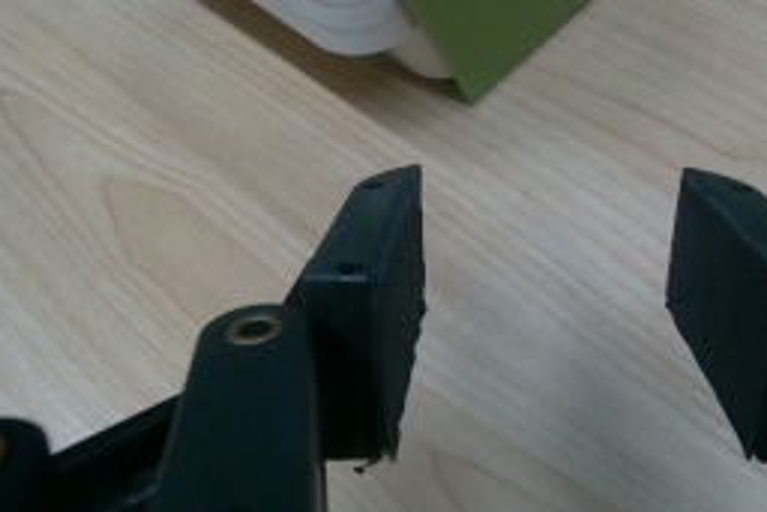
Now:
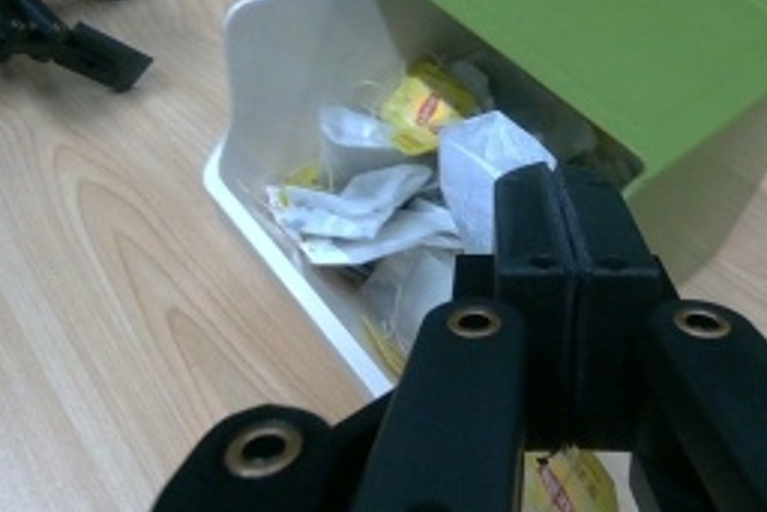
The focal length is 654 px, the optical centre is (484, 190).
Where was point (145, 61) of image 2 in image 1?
out of view
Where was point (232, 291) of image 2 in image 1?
[73, 63]
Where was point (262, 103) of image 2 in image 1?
out of view
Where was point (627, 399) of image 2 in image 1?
on the gripper
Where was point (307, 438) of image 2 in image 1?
on the gripper
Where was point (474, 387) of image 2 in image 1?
on the gripper
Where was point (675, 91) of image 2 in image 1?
out of view
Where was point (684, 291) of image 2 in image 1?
out of view
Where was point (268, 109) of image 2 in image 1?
out of view
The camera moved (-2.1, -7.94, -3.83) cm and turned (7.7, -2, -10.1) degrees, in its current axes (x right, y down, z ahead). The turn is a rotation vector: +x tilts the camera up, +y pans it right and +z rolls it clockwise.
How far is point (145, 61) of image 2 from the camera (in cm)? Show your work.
In image 1: out of view, so can't triangulate
Estimated depth ≈ 33.9 cm
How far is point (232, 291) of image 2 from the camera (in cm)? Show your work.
In image 1: (73, 63)
Lens distortion: small
Without the rotation = (73, 63) rotated by (-7.7, 2, 10.1) degrees = (133, 89)
Parallax in y = 89 - 291 = -202 px
Pixels from centre = 89 - 190 = -101 px
Depth = (focal length · move down - pixels from centre · move ahead) / parallax = (654 · (-7.94) - (-101) · (-3.83)) / (-202) = (-5192.76 - 386.83) / (-202) = -5579.59 / (-202) = 27.6 cm
